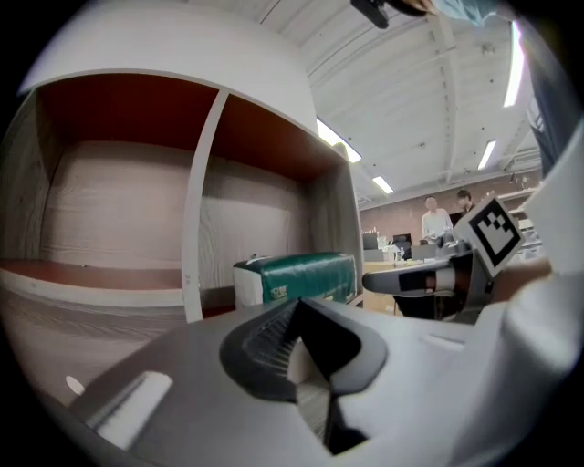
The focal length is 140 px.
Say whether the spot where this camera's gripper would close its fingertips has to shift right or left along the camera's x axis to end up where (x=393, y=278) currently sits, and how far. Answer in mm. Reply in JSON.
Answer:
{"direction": "right", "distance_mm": 102}

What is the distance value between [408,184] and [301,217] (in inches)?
190.85

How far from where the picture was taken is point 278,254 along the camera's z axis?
0.282m

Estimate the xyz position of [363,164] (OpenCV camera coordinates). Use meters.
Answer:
(1.589, -1.518, 2.744)

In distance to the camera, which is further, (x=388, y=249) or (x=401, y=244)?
(x=401, y=244)

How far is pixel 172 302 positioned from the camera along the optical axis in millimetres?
68

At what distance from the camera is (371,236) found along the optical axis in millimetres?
2071

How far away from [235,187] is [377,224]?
490.2 cm

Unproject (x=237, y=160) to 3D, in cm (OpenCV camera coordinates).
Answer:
(-11.1, -14.2, 24.5)

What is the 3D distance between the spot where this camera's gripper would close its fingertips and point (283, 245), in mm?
186

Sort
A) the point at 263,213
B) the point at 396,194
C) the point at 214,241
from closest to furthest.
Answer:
1. the point at 214,241
2. the point at 263,213
3. the point at 396,194

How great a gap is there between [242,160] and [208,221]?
138mm

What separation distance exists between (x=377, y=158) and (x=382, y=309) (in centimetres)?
283.9

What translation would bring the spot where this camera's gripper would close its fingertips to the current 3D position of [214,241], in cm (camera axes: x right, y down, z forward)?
(-13.7, -3.7, 9.8)

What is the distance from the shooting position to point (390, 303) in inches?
56.62

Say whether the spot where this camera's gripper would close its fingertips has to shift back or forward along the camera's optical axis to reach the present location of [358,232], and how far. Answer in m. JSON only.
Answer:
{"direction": "forward", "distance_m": 0.133}

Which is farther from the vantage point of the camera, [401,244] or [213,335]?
[401,244]

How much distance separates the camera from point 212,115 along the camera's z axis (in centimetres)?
9.8

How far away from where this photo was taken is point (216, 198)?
0.218 m

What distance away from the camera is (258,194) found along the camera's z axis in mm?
273

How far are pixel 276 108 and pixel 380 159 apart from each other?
10.227ft

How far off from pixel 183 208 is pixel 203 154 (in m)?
0.138

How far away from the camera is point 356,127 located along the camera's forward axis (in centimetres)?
175.9

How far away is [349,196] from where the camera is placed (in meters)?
0.259

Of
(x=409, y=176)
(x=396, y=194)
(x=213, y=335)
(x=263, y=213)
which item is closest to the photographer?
(x=213, y=335)

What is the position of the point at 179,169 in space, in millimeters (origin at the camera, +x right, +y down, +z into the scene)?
(-193, -105, 181)
